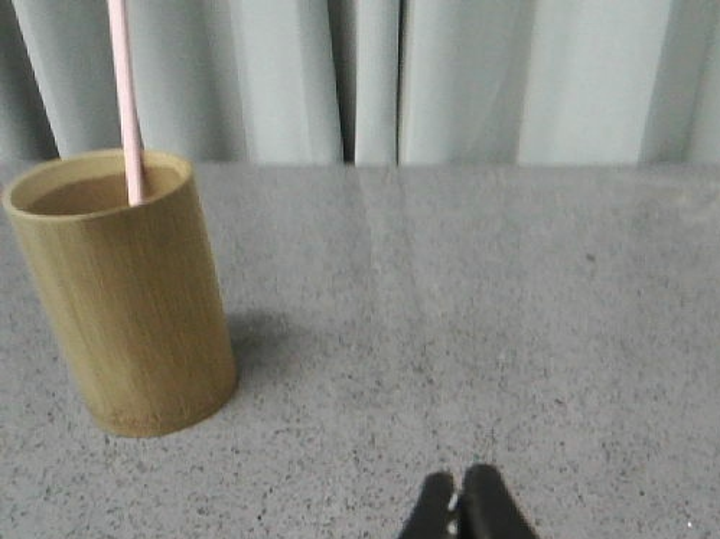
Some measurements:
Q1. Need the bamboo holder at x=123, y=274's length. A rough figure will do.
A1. 0.15 m

